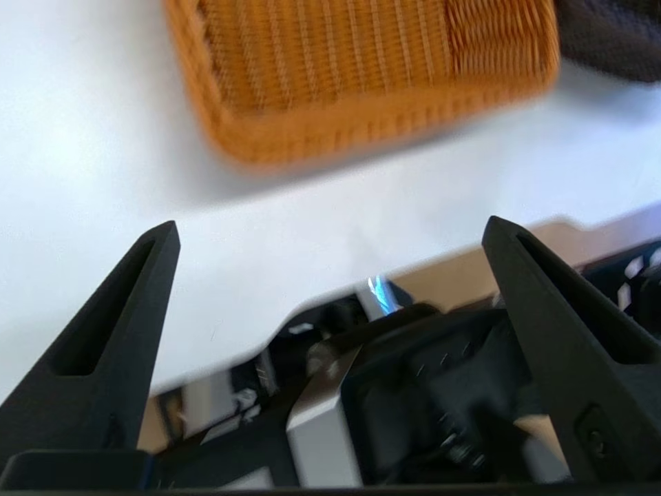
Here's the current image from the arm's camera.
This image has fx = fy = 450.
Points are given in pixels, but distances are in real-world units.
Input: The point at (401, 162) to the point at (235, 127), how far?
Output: roughly 175 millimeters
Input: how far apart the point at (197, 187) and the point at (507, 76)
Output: roughly 266 millimeters
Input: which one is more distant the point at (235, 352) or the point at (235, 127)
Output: the point at (235, 352)
